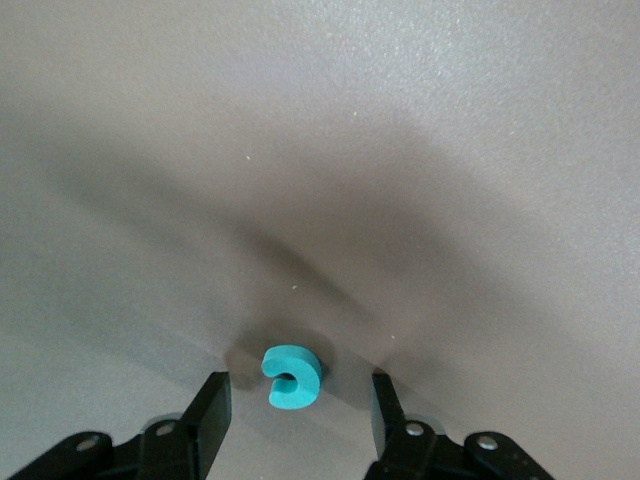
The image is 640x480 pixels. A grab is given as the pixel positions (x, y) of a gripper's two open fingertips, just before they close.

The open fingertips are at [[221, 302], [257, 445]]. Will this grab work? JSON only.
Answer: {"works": false, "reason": "misses"}

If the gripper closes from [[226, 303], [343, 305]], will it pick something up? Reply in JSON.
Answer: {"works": false, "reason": "misses"}

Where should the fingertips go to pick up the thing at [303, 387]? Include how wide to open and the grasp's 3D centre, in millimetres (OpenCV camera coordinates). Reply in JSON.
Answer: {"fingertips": [[241, 377], [350, 372]], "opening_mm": 43, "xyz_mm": [-11, 51, 152]}

